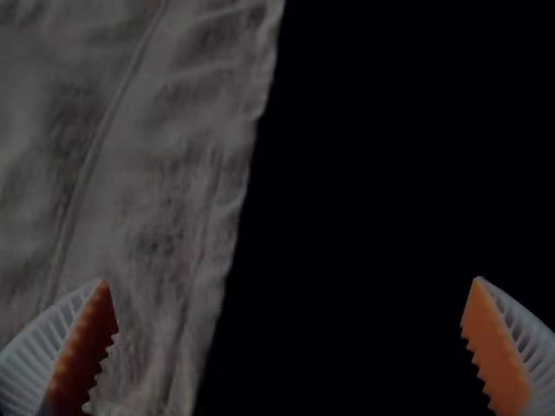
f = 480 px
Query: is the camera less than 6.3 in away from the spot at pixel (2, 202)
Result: nope
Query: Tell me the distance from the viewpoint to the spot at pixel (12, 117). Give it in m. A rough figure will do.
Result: 0.26 m, roughly.
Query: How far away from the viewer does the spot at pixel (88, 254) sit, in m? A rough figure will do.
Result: It's roughly 0.21 m from the lens.
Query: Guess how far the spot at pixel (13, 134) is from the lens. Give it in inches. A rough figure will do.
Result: 10 in from the camera.
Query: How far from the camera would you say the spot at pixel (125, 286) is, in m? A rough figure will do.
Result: Looks like 0.21 m.
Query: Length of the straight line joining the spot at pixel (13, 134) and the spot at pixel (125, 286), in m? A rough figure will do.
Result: Just about 0.14 m.
